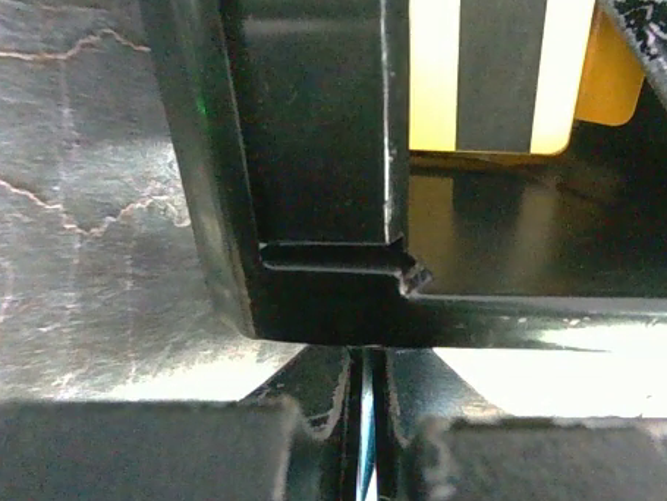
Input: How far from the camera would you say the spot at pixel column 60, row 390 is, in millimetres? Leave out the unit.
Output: 104
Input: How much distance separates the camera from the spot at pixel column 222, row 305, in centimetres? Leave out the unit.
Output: 8.2
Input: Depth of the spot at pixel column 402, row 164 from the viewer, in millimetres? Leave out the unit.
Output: 71
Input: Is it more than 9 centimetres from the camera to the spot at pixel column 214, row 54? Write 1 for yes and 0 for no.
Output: 0
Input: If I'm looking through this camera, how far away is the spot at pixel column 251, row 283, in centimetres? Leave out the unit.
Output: 7.8
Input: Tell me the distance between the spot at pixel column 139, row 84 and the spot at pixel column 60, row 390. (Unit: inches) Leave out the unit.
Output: 2.2
